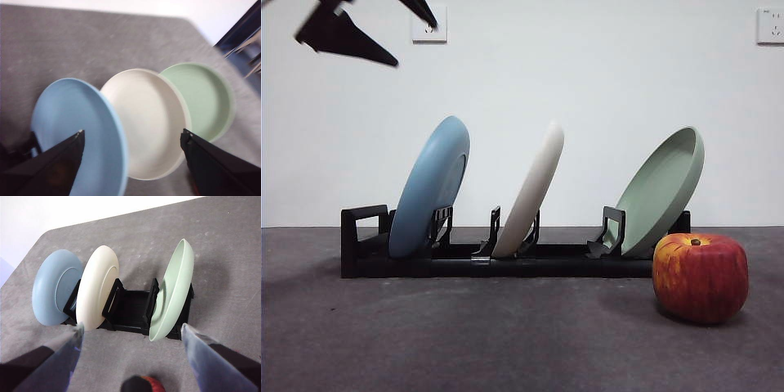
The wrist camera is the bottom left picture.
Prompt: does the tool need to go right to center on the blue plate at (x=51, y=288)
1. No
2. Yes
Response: 1

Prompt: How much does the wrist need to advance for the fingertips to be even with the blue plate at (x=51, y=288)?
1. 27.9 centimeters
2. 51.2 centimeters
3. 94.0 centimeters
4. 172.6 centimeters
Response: 1

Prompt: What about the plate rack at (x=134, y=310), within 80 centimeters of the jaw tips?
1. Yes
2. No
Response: 1

